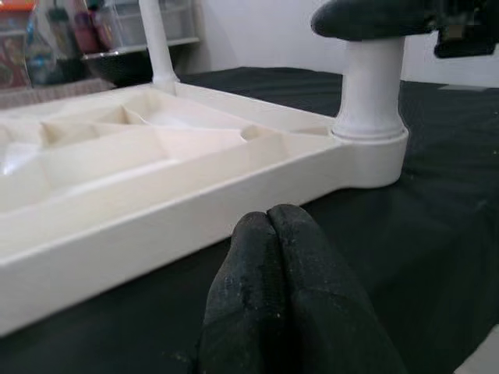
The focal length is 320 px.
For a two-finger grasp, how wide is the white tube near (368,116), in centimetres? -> 3.7 centimetres
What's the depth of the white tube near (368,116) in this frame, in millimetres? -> 220 millimetres
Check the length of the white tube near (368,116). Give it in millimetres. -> 63 millimetres
